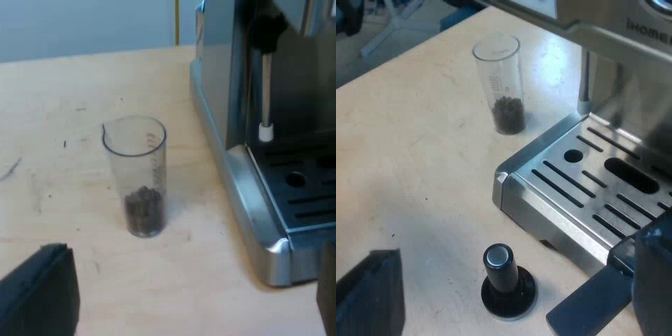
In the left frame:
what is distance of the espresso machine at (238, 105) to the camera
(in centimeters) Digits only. 38.9
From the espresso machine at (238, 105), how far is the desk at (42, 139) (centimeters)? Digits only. 25.4
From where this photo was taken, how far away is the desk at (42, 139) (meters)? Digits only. 0.522
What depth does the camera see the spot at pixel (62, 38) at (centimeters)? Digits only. 102.5
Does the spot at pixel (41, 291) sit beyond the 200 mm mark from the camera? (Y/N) N
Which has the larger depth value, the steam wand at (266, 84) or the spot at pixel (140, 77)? spot at pixel (140, 77)
